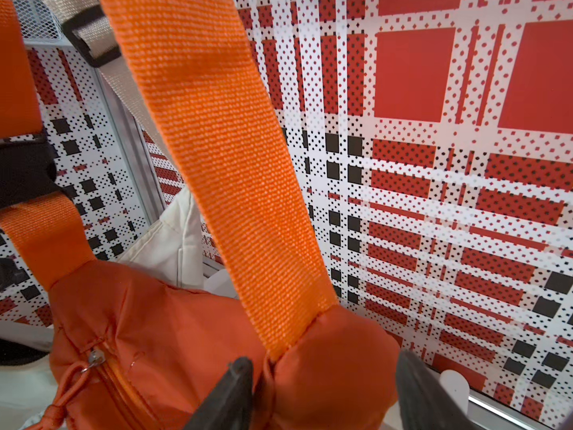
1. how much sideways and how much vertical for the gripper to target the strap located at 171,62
4.0 cm to the left, then 9.2 cm up.
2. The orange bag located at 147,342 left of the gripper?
Yes.
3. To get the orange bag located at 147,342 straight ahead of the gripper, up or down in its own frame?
Down.
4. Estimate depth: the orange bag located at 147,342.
21.4 cm.
